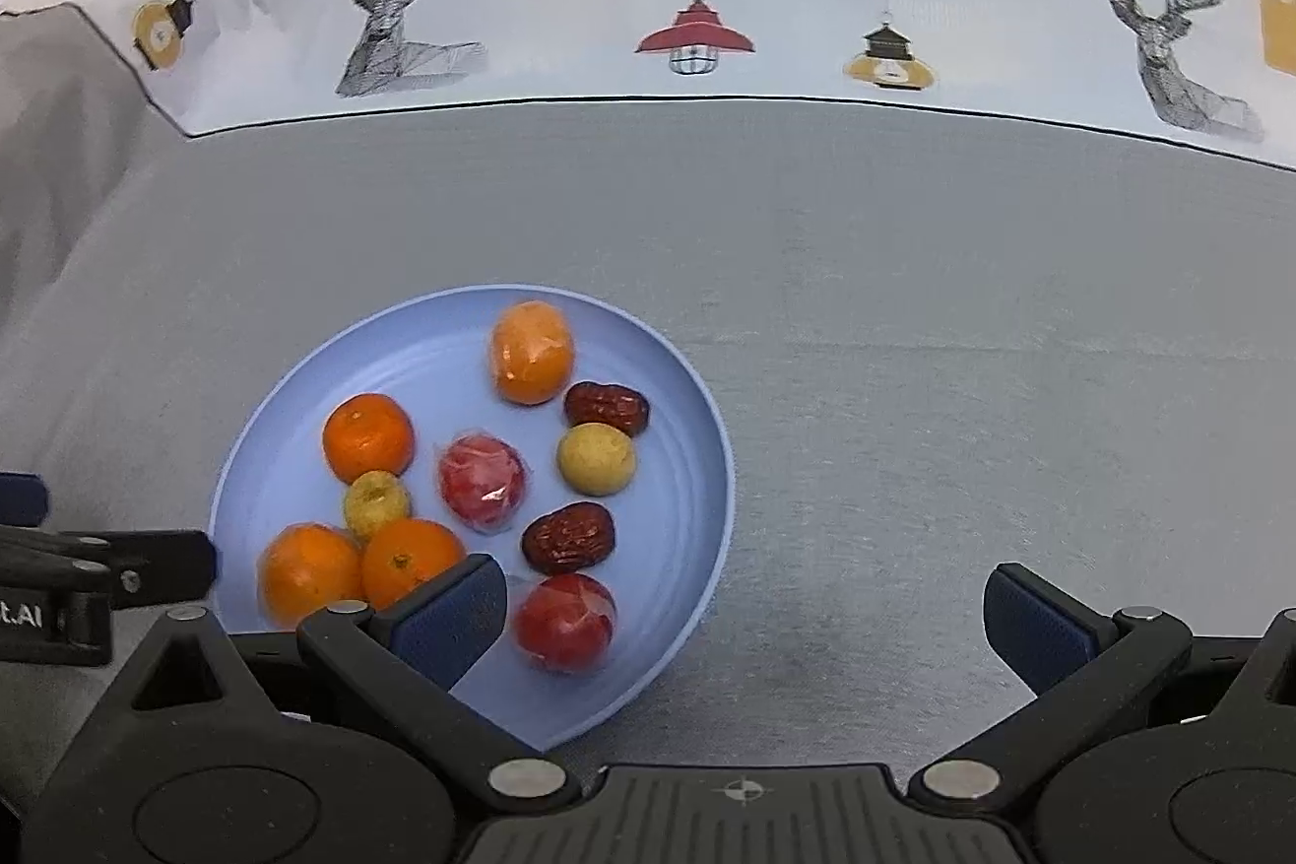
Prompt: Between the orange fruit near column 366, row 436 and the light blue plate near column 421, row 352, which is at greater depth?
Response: the light blue plate

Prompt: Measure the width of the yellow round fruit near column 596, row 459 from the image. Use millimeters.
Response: Around 28mm across.

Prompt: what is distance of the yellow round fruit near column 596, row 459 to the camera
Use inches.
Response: Looks like 9.9in.

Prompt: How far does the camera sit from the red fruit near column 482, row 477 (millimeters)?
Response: The red fruit near column 482, row 477 sits about 239mm away.

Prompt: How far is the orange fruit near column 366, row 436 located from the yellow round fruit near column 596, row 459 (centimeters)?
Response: It's about 8.9cm.

